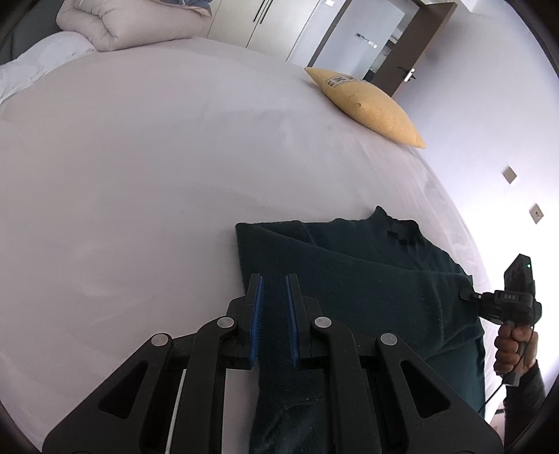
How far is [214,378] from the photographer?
0.047m

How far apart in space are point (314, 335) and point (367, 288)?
11.9 cm

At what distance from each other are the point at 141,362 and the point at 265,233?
13.1 cm

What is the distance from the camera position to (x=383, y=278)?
6.94 inches

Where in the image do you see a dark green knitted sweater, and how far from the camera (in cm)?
[367, 272], 17.5 cm

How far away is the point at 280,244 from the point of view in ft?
0.544

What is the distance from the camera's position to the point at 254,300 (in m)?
0.085

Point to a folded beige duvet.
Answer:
(132, 24)

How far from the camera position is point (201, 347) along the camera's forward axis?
57 mm

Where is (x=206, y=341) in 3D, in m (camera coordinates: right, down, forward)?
(-0.021, 0.038, 0.060)

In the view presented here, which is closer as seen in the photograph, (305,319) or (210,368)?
(210,368)

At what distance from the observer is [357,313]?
153mm

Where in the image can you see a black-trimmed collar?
(401, 234)

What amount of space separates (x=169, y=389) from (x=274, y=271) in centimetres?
11.1

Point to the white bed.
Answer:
(139, 174)

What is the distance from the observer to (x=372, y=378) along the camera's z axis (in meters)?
0.054

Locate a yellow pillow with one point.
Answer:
(370, 104)

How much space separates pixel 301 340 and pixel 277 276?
8.5 centimetres

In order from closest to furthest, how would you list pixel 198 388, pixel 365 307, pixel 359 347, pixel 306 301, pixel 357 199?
pixel 198 388 < pixel 359 347 < pixel 306 301 < pixel 365 307 < pixel 357 199

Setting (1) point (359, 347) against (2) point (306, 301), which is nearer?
(1) point (359, 347)

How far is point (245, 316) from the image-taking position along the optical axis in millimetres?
76

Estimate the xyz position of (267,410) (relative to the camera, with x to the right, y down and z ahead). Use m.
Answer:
(-0.003, 0.114, 0.096)
